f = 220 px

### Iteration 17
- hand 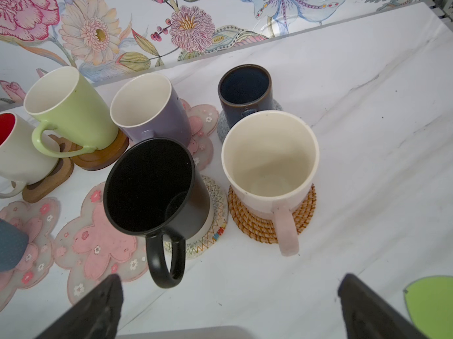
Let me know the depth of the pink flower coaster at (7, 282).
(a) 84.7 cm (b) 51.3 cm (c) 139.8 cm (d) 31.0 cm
d
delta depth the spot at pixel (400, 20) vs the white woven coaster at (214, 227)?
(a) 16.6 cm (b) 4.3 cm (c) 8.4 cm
c

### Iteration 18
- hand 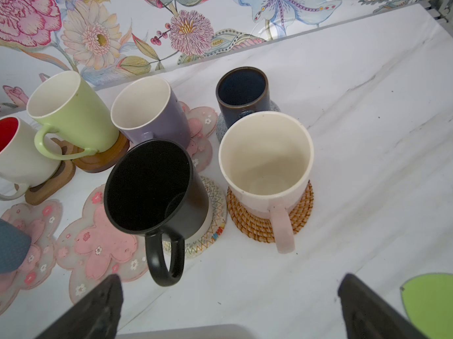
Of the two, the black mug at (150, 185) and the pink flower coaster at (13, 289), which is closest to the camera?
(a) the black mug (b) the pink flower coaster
a
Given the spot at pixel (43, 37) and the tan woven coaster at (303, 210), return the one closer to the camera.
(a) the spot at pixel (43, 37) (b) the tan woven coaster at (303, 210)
b

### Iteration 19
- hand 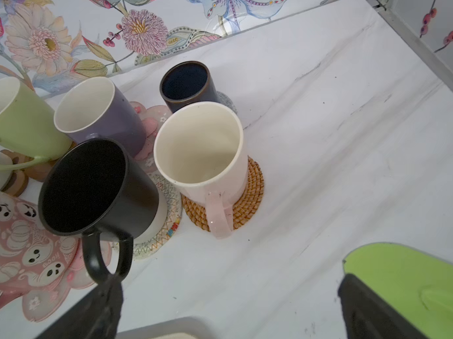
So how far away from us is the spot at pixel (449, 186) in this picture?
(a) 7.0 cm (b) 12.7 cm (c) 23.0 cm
c
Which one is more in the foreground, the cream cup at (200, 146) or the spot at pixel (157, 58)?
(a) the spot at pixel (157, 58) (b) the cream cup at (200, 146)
b
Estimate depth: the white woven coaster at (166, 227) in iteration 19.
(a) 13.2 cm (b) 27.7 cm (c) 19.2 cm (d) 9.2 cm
b
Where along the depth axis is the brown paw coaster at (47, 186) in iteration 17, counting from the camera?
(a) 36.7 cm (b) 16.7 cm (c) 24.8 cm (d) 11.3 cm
a
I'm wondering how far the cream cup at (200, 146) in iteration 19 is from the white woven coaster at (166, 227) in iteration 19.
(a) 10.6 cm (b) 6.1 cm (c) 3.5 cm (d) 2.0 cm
a
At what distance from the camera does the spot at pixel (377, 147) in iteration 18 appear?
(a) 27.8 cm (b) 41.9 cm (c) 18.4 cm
a
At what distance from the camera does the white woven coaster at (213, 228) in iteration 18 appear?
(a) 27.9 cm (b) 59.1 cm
a
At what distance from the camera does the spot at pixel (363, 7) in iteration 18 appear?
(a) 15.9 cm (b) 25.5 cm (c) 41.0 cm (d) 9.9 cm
c
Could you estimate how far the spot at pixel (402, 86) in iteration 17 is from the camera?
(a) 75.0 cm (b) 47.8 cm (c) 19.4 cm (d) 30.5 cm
d
